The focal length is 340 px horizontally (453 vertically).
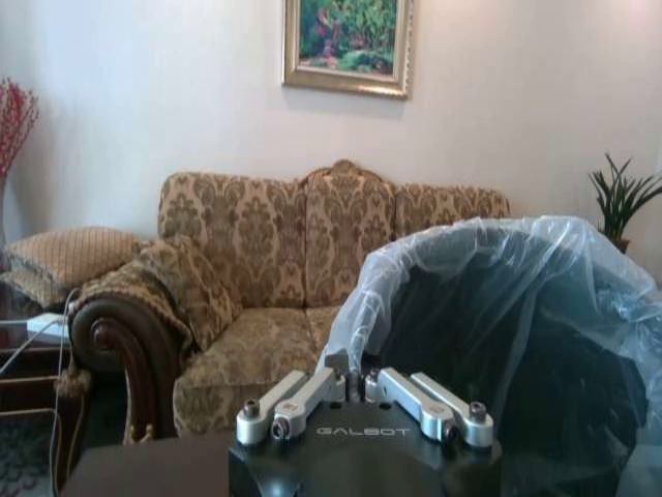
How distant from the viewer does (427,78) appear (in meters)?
2.19

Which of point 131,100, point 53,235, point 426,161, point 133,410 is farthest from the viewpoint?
point 426,161

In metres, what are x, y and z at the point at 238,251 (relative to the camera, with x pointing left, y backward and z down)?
(0.490, -1.734, 0.003)

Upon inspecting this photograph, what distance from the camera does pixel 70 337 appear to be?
111.6 cm

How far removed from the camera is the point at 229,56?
6.350ft

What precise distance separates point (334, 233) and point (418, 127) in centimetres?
85.0

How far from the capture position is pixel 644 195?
228.4 centimetres

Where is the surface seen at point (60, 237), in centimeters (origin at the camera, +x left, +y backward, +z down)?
(124.8, -153.0, -4.2)

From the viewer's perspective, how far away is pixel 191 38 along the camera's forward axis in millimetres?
1888

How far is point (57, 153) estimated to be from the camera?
1825 millimetres

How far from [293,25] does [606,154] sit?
7.946ft

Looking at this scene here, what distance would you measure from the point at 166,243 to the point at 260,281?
1.671 ft

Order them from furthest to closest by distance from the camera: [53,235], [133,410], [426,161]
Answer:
[426,161] → [53,235] → [133,410]

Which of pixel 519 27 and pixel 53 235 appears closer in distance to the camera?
pixel 53 235

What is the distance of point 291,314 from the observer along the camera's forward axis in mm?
1696

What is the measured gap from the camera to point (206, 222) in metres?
1.71

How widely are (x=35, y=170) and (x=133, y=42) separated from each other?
29.13 inches

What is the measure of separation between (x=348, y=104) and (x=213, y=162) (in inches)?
33.91

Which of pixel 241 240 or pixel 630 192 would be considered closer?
pixel 241 240

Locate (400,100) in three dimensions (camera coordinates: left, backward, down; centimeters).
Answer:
(-43.6, -217.7, -72.5)

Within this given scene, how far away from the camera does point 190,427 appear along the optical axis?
1160 millimetres

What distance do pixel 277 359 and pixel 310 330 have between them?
0.995ft
